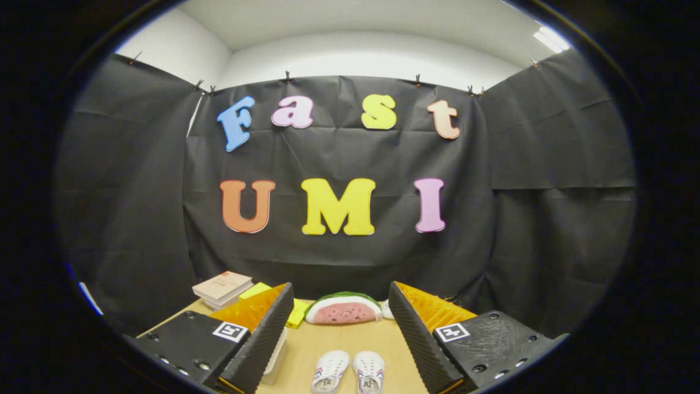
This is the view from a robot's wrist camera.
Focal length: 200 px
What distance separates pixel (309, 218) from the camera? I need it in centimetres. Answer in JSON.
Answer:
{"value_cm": 90.9}
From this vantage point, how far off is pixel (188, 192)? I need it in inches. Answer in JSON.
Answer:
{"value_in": 34.5}
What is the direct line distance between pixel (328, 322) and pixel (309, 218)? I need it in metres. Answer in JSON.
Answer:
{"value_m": 0.539}
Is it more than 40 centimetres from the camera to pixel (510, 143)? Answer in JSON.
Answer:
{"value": true}
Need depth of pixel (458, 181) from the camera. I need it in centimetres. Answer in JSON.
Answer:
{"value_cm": 92.0}
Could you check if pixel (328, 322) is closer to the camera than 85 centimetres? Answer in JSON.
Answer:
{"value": true}
